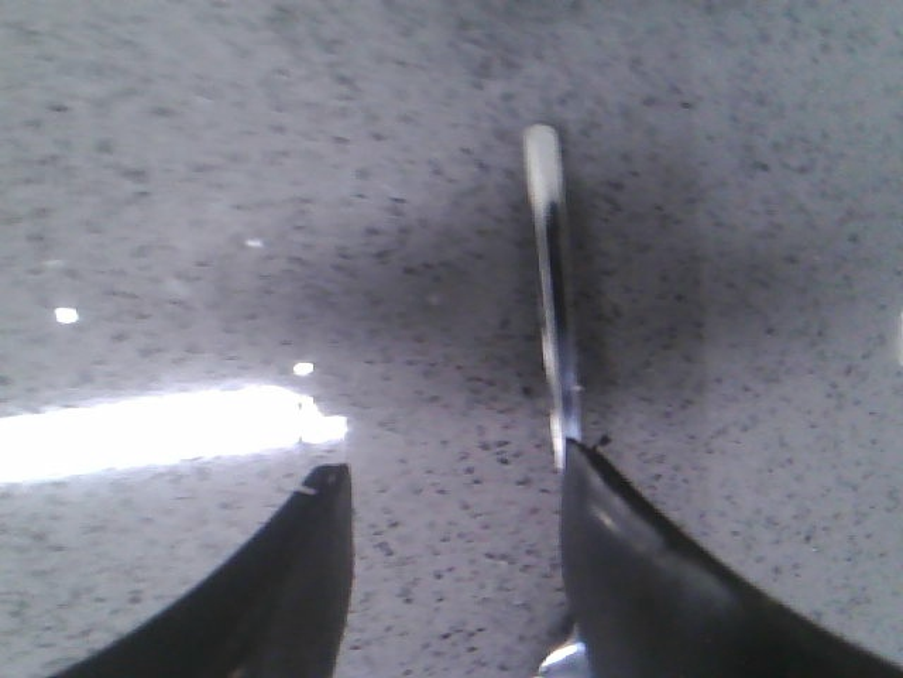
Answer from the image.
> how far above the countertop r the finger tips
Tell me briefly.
The tool tip's height over the countertop is 0.077 metres.
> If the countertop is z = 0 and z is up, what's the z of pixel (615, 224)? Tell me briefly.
Measured up from the countertop, pixel (615, 224) is at 0.000 metres.
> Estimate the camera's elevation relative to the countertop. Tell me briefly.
The camera is 0.187 metres above the countertop.
